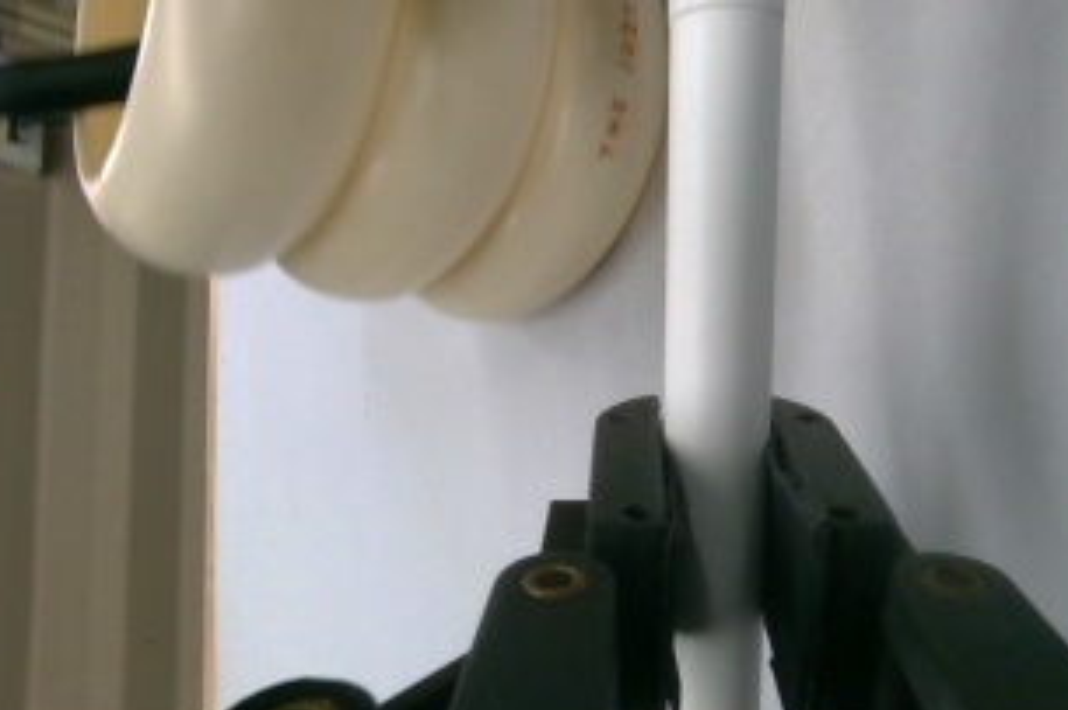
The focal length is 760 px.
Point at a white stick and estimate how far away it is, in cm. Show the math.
Pixel: (723, 246)
Opposite edges: (663, 418), (768, 420)
Span in the image = sqrt((768 - 663)**2 + (420 - 418)**2) = 105 px
Physical span ~ 1.2 cm
Distance = focal length * physical span / span in the image = 760 * 1.2 / 105 = 8.7 cm
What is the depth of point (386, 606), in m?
0.26
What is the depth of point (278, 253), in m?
0.14
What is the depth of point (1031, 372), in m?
0.12
